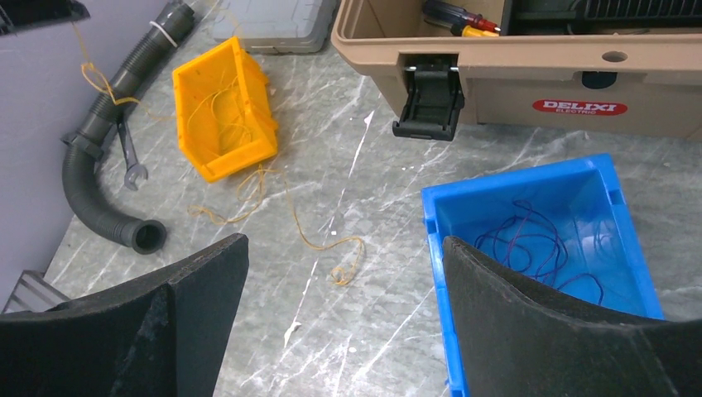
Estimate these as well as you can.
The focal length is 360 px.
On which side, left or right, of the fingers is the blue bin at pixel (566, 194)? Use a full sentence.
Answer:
To grasp the blue bin, the jaws have to slide right.
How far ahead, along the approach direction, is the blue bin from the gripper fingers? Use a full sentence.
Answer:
Depth-wise, along the approach, the blue bin lies in front of the fingers by 13.3 cm.
